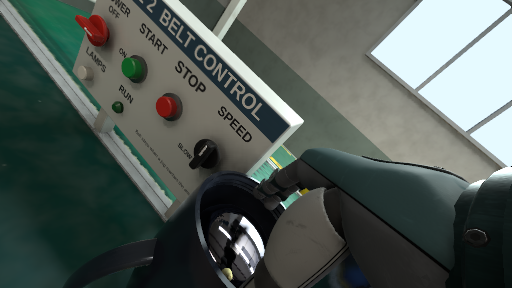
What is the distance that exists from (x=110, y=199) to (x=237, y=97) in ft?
0.938

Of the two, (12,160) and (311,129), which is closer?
(12,160)

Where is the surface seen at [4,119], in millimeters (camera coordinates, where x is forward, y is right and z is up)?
(307, -400, 39)

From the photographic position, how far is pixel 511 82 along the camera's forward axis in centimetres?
190.3

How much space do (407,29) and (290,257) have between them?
9.669 feet

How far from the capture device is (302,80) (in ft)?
8.613

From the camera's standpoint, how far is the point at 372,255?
0.188ft

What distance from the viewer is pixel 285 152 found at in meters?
1.122

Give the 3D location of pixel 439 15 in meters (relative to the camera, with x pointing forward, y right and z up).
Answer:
(2.020, 1.920, 1.345)

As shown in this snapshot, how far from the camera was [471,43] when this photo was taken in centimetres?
194.4

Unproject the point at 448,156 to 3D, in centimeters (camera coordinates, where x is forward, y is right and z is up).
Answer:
(218.0, 217.5, -14.1)

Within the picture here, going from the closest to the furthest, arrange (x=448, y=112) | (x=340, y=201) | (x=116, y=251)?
(x=340, y=201) < (x=116, y=251) < (x=448, y=112)

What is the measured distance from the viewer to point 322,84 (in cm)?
254.5

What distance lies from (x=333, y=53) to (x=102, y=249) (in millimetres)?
2796

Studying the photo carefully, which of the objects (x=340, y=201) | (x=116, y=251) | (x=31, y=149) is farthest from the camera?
(x=31, y=149)

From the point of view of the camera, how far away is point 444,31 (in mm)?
2024

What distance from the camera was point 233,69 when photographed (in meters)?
0.223

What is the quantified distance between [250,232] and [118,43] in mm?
318

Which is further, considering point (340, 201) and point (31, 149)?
point (31, 149)

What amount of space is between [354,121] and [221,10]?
2.484 meters

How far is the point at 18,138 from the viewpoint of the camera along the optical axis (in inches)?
11.85

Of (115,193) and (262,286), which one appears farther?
(115,193)

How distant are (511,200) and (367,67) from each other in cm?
280.0
